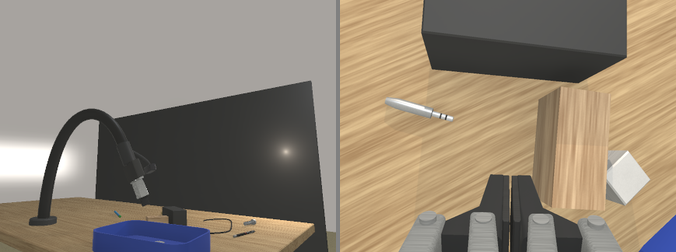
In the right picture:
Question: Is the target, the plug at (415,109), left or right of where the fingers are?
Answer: Left!

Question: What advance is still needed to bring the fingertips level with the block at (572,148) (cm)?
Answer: Roughly 4.3 cm.

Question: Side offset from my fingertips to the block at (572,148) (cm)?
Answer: From here, 3.5 cm to the right.

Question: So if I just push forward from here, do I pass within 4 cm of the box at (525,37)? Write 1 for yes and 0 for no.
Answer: 0

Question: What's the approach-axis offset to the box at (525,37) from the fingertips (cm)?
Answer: Something like 4.0 cm.

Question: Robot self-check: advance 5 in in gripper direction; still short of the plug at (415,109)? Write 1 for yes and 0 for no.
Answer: 0

